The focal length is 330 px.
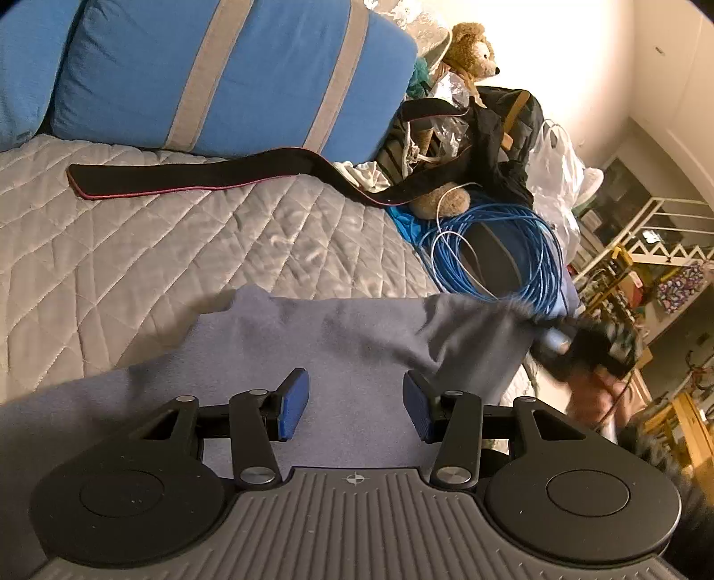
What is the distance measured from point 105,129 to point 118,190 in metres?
0.103

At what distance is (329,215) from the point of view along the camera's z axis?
1.549 ft

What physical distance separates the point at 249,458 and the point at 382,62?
62.4 centimetres

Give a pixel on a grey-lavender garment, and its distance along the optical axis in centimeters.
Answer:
[339, 339], 30.5 centimeters

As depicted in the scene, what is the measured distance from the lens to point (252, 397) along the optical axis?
0.099m

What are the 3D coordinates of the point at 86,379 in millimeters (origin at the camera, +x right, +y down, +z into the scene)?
(-180, 53, 164)

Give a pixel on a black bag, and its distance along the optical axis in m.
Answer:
(510, 128), 0.934 m

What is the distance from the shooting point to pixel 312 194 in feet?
1.555

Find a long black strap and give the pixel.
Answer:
(201,174)

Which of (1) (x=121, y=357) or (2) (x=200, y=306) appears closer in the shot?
(1) (x=121, y=357)

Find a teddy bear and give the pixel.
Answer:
(471, 49)

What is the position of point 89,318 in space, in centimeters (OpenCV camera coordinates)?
(-20.3, 1.4, 19.4)

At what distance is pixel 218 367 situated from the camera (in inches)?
8.66

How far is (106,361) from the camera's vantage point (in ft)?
0.611

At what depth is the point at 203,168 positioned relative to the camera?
372 millimetres

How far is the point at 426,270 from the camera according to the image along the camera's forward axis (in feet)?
1.899

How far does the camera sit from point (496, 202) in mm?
651

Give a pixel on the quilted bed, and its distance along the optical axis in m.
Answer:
(134,241), 0.265 m

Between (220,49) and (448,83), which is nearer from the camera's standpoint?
(220,49)

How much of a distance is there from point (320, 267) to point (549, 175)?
0.899 m

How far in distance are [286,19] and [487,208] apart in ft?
1.763

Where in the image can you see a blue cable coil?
(496, 254)

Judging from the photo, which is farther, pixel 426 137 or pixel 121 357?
pixel 426 137
